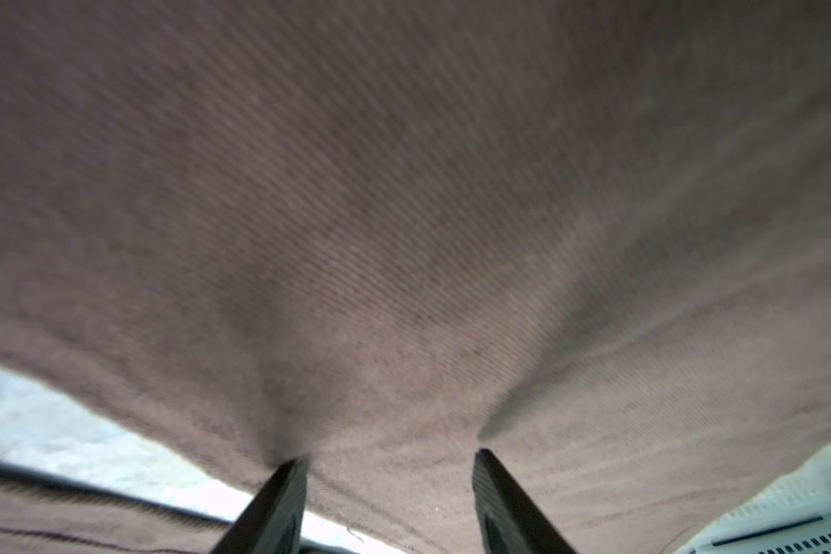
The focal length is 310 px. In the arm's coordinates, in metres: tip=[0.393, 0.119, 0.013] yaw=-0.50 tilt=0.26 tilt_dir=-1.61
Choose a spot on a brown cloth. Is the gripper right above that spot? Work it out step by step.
Brown cloth: at (368, 235)
Where the gripper would land: (384, 452)
Offset right in the image ≈ -0.003 m
Offset up in the image ≈ 0.074 m
Image right, in the arm's axes = (cos(yaw), sin(yaw)) = (cos(-0.50), sin(-0.50)) = (0.878, -0.479)
Image up, in the arm's axes = (-sin(yaw), cos(yaw)) = (0.479, 0.878)
Move = offset right · image right + offset up · image up = -0.003 · (0.878, -0.479) + 0.074 · (0.479, 0.878) = (0.033, 0.066) m
Goal = tip + move = (0.393, 0.119) + (0.033, 0.066) = (0.426, 0.185) m
Distance to move = √(0.033² + 0.066²) = 0.074 m
Lined up (within 0.02 m)? 0.074 ≥ 0.02, so no
